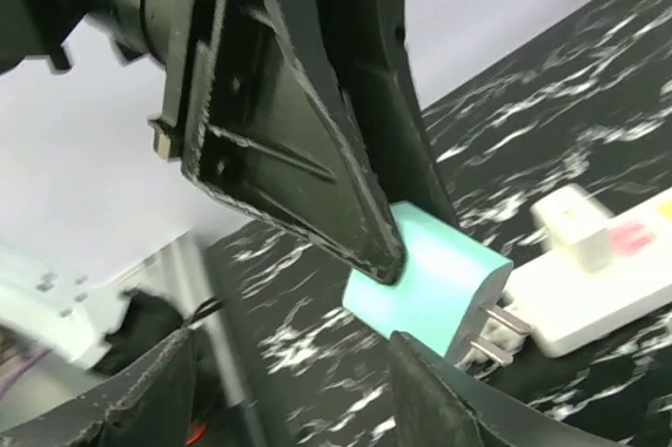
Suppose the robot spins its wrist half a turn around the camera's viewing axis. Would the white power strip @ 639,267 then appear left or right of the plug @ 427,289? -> left
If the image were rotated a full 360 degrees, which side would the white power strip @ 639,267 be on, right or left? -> right
